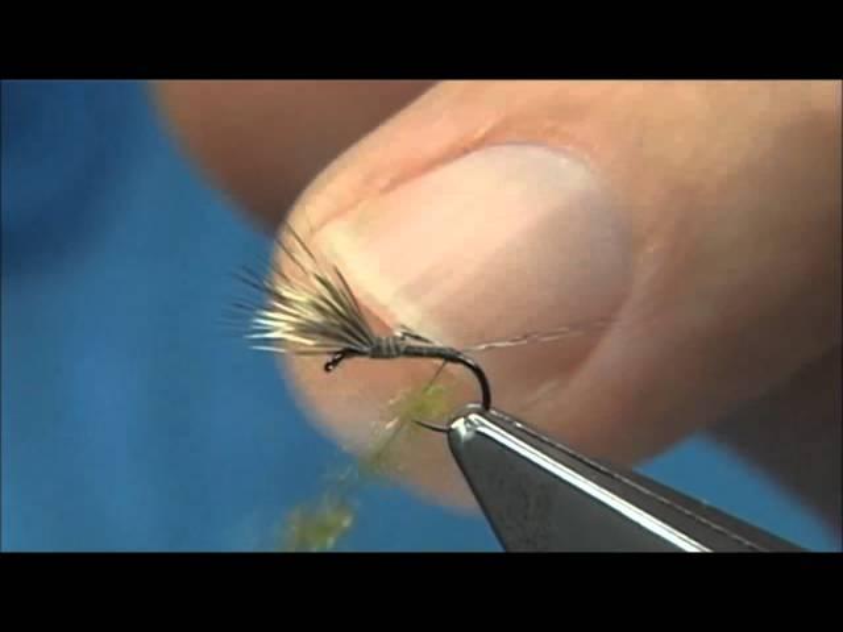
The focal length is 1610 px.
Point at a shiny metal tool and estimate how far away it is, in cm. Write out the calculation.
Position in the image: (584, 498)
Edge pixels: (455, 456), (797, 551)
Span in pixels = √((797 − 455)² + (551 − 456)²) = 355 px
Real span ≈ 1.5 cm
Distance from the camera = focal length × real span ÷ span in pixels = 1610 × 1.5 ÷ 355 = 6.8 cm
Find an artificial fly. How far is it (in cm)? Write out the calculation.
Position in the image: (347, 324)
Edge pixels: (244, 279), (571, 332)
Span in pixels = √((571 − 244)² + (332 − 279)²) = 331 px
Real span ≈ 1.6 cm
Distance from the camera = focal length × real span ÷ span in pixels = 1610 × 1.6 ÷ 331 = 7.8 cm
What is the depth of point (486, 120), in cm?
9.0
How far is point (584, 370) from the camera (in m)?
0.092
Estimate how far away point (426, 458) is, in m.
0.084
